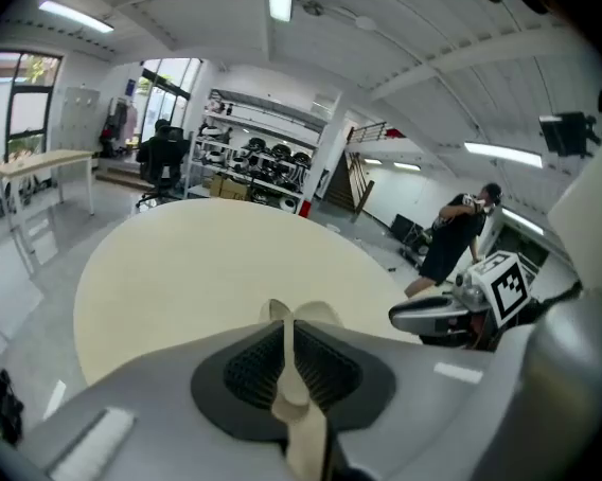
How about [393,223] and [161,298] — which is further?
[393,223]

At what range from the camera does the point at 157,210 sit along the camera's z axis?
0.442 metres

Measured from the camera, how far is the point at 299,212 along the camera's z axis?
2.775 m

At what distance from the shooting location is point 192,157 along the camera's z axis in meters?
2.076

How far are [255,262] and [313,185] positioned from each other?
2710 mm

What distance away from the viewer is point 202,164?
213.3 cm

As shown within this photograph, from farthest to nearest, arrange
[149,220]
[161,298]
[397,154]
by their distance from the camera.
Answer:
[397,154]
[149,220]
[161,298]

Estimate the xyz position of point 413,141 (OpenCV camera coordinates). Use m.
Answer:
(2.618, -2.263, 2.965)

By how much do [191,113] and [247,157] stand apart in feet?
21.866

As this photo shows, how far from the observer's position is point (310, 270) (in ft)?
1.598

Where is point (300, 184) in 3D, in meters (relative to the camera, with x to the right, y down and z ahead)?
(-0.002, -0.894, 2.492)

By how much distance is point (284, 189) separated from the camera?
258.3 cm

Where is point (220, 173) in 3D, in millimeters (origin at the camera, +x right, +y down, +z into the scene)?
(-1307, -1128, 2348)

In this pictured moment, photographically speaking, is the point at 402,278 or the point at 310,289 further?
the point at 402,278

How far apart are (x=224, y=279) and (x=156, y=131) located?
2182mm

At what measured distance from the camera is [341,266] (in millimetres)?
588

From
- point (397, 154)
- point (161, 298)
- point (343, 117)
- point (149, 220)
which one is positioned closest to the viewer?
point (161, 298)

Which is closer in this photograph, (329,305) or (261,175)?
(329,305)

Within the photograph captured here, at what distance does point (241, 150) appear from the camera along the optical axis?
2155 millimetres

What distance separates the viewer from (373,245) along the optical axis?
4.080m

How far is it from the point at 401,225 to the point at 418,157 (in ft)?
7.482

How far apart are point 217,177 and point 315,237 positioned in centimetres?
227.9

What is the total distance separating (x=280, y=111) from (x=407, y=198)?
4.996 metres
